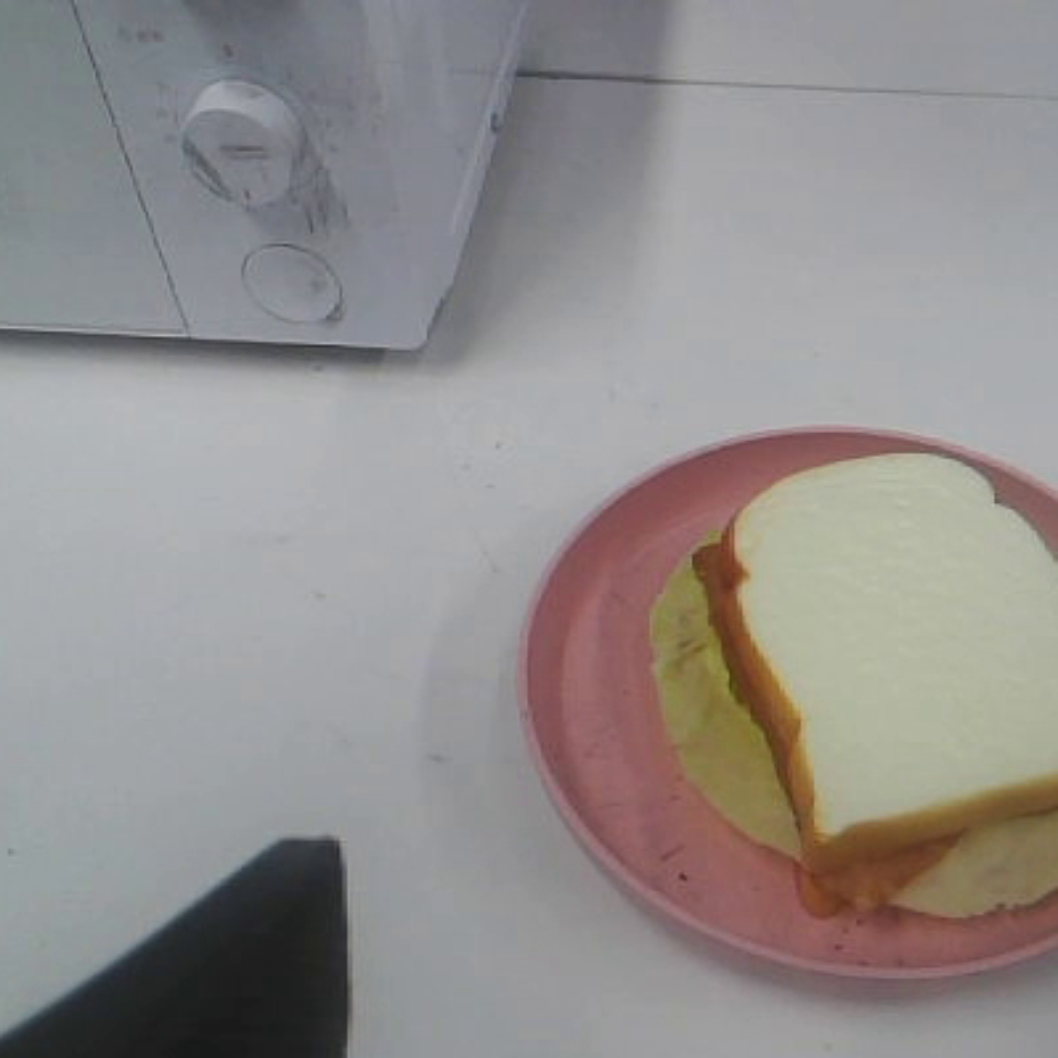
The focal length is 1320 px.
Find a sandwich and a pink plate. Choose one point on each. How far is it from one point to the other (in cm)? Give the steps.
Sandwich: pixel (897, 696), depth ~ 36.8 cm
Pink plate: pixel (619, 788), depth ~ 40.0 cm
Gap across the image ~ 8.6 cm
Depth gap = 40.0 - 36.8 = 3.2 cm
Straight-line distance = sqrt(gap across the image**2 + depth gap**2) = sqrt(8.6**2 + 3.2**2) = 9.2 cm
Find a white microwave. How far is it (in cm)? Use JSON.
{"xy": [208, 171], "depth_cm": 45.1}
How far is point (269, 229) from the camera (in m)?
0.48
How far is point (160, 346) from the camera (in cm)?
54.7
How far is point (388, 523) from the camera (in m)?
0.48
